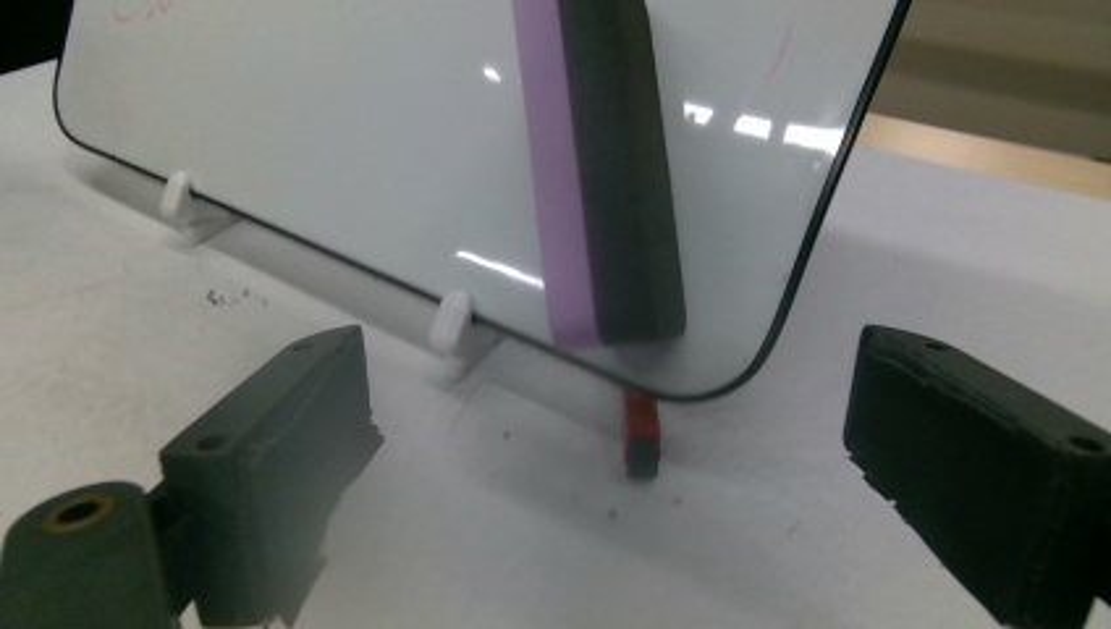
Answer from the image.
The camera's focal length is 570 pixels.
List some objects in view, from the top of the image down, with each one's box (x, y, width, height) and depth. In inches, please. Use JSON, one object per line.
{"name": "purple black whiteboard eraser", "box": [514, 0, 173, 346], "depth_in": 5.7}
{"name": "small whiteboard", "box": [55, 0, 854, 398], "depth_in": 8.7}
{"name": "white plastic hook", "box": [160, 170, 76, 74], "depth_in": 11.0}
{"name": "white plastic hook", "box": [430, 291, 70, 92], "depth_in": 8.2}

